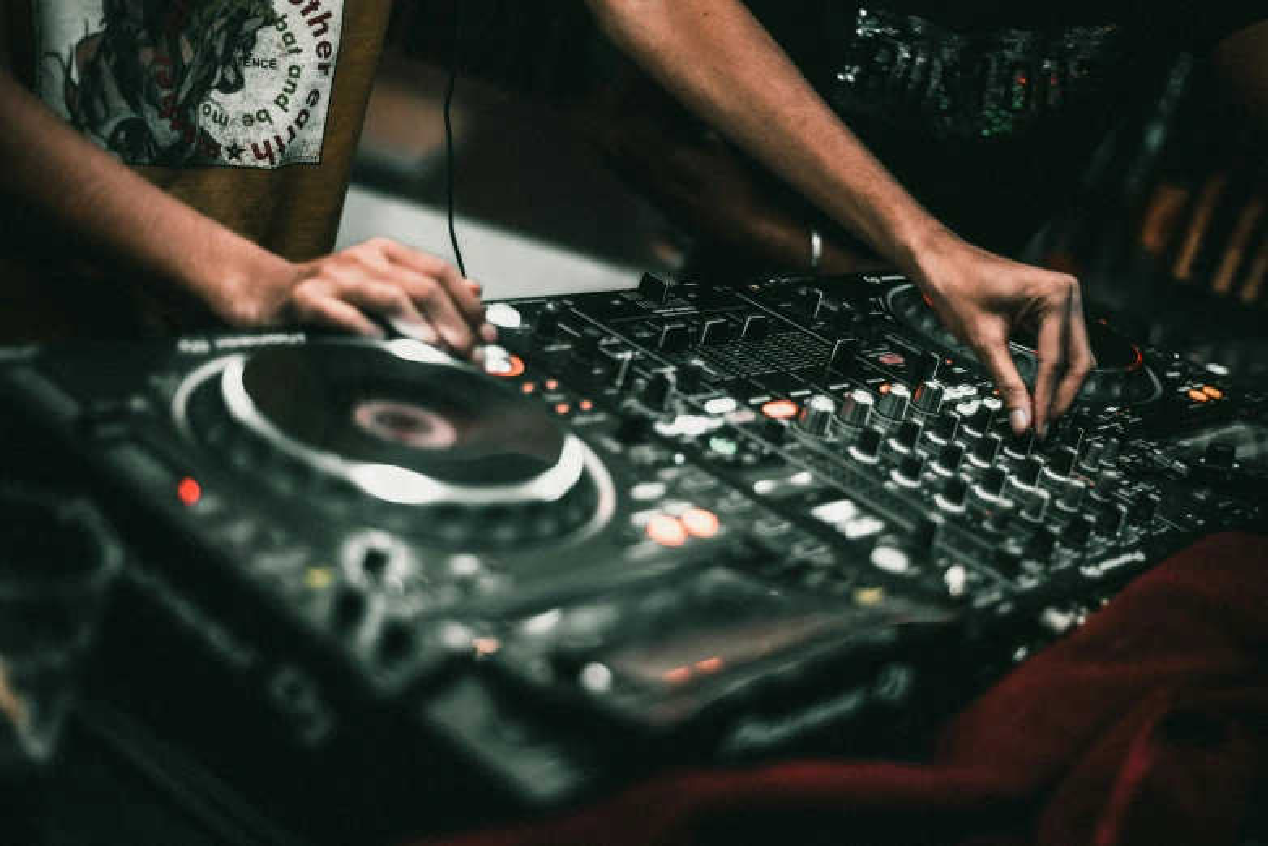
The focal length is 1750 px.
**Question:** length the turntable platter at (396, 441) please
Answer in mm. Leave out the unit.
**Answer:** 200

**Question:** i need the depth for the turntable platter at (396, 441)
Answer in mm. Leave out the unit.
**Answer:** 822

